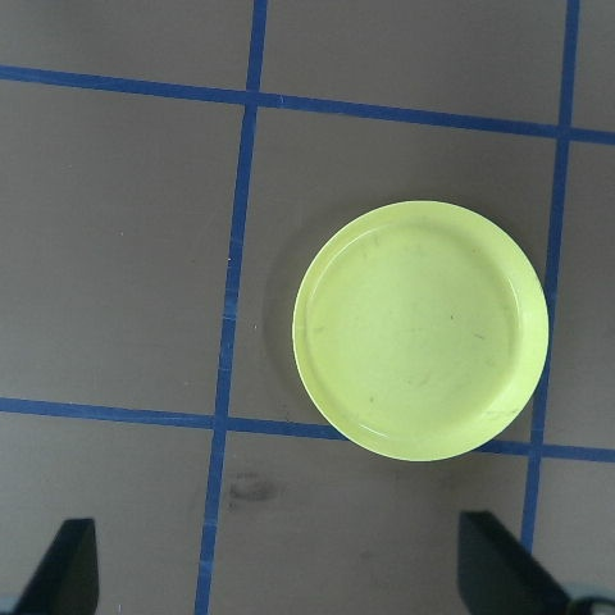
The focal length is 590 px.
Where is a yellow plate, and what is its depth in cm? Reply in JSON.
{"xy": [420, 310], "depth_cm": 43.2}
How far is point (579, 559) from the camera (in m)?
0.444
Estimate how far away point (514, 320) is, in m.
0.432
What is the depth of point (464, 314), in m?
0.433
